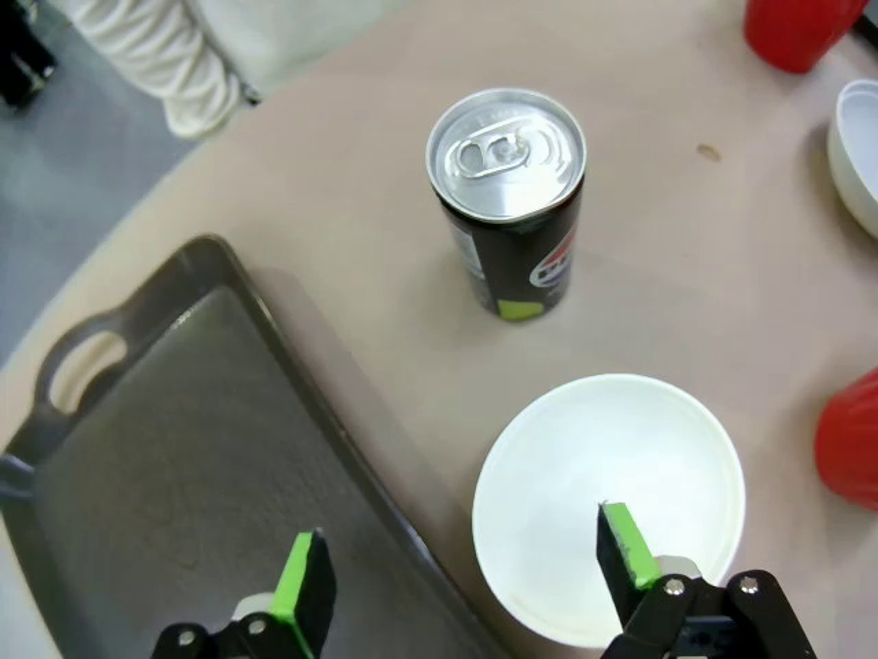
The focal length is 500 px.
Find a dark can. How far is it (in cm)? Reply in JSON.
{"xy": [508, 150], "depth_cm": 14.7}
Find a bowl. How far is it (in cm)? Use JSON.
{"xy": [629, 440], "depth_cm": 18.7}
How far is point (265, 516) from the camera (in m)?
0.247
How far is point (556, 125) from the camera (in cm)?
14.8
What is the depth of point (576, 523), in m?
0.189
